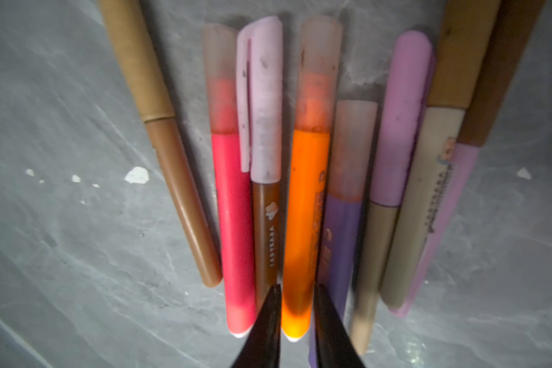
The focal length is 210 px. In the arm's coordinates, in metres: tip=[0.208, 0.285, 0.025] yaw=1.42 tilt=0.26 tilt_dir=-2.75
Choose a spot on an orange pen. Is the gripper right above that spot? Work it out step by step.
Orange pen: pixel (322, 29)
Where the gripper would land: (294, 291)
Offset right in the picture ≈ 0.010 m
Offset up in the picture ≈ 0.101 m
Picture right, in the arm's axes = (cos(yaw), sin(yaw)) = (cos(1.42), sin(1.42)) = (0.150, 0.989)
Picture up, in the arm's axes = (-sin(yaw), cos(yaw)) = (-0.989, 0.150)
Move = offset right × picture right + offset up × picture up = 0.010 × (0.150, 0.989) + 0.101 × (-0.989, 0.150) = (-0.098, 0.025) m
Target = tip + move = (0.208, 0.285) + (-0.098, 0.025) = (0.110, 0.310) m
Distance to move = √((-0.098)² + 0.025²) = 0.101 m
Lined up (within 0.02 m)? 0.101 ≥ 0.02, so no
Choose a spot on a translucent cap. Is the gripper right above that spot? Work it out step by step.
Translucent cap: pixel (355, 112)
Where the gripper would land: (294, 291)
Offset right in the picture ≈ 0.023 m
Offset up in the picture ≈ 0.074 m
Picture right, in the arm's axes = (cos(yaw), sin(yaw)) = (cos(1.42), sin(1.42)) = (0.150, 0.989)
Picture up, in the arm's axes = (-sin(yaw), cos(yaw)) = (-0.989, 0.150)
Move = offset right × picture right + offset up × picture up = 0.023 × (0.150, 0.989) + 0.074 × (-0.989, 0.150) = (-0.070, 0.034) m
Target = tip + move = (0.208, 0.285) + (-0.070, 0.034) = (0.138, 0.319) m
Distance to move = √((-0.070)² + 0.034²) = 0.078 m
Lined up (within 0.02 m)? 0.078 ≥ 0.02, so no
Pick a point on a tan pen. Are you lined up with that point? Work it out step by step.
Tan pen: pixel (121, 10)
Where the gripper would land: (294, 291)
Offset right in the picture ≈ -0.063 m
Offset up in the picture ≈ 0.109 m
Picture right, in the arm's axes = (cos(yaw), sin(yaw)) = (cos(1.42), sin(1.42)) = (0.150, 0.989)
Picture up, in the arm's axes = (-sin(yaw), cos(yaw)) = (-0.989, 0.150)
Move = offset right × picture right + offset up × picture up = -0.063 × (0.150, 0.989) + 0.109 × (-0.989, 0.150) = (-0.117, -0.046) m
Target = tip + move = (0.208, 0.285) + (-0.117, -0.046) = (0.091, 0.239) m
Distance to move = √((-0.117)² + (-0.046)²) = 0.126 m
Lined up (within 0.02 m)? 0.126 ≥ 0.02, so no
